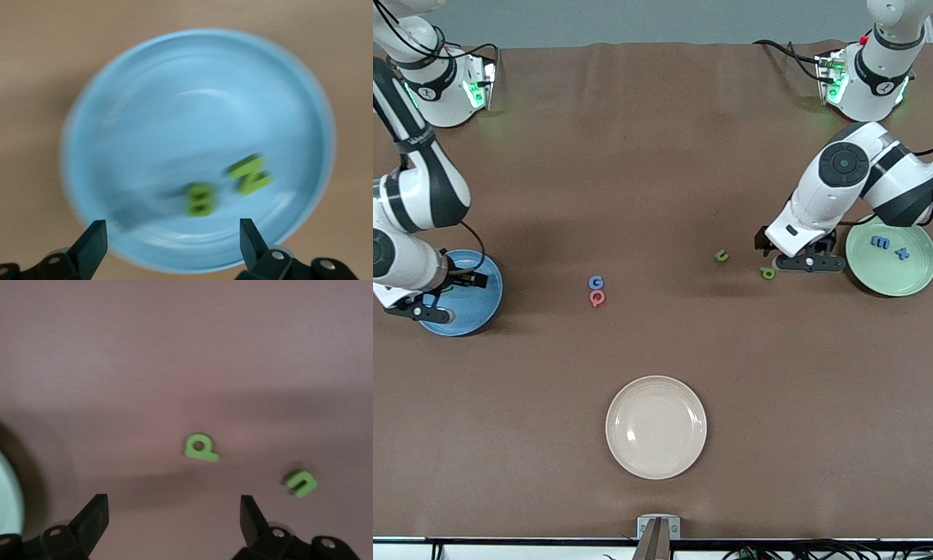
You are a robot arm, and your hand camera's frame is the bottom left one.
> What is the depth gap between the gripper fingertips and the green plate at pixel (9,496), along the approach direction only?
0.035 meters
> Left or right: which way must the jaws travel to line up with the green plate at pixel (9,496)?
left
